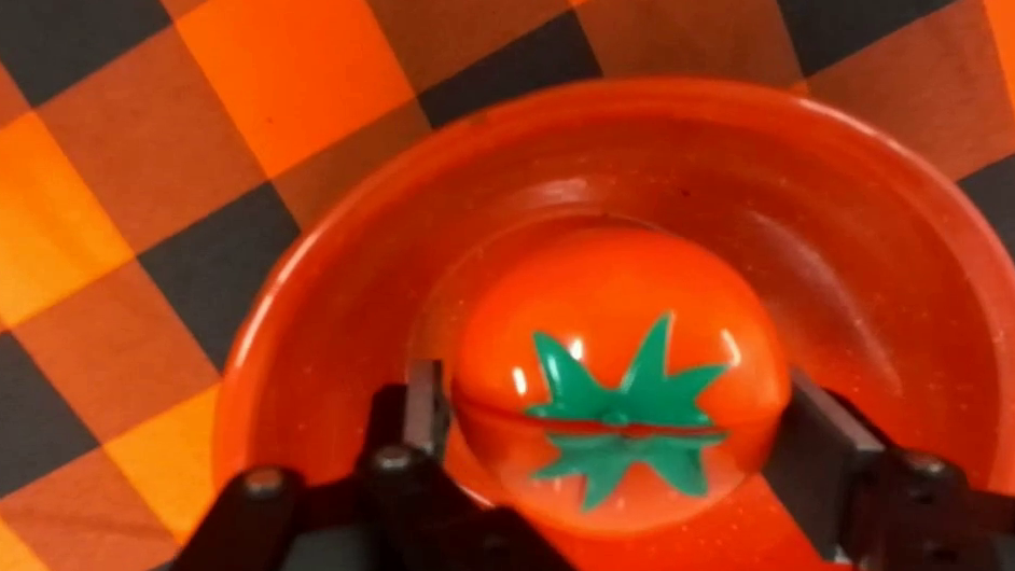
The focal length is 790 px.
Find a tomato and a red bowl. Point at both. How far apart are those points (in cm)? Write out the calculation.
Tomato: pixel (621, 278), depth: about 14.1 cm
Red bowl: pixel (675, 138), depth: about 14.2 cm
Offset in the image plane: about 2.7 cm
Depth offset = 14.2 - 14.1 = 0.1 cm
Distance = sqrt(offset in the image plane^2 + depth offset^2) = sqrt(2.7^2 + 0.1^2) = 2.7 cm
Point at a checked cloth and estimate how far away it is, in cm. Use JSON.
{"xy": [13, 228], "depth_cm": 19.5}
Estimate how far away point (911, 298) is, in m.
0.154
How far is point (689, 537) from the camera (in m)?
0.208
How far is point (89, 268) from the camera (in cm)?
19.9
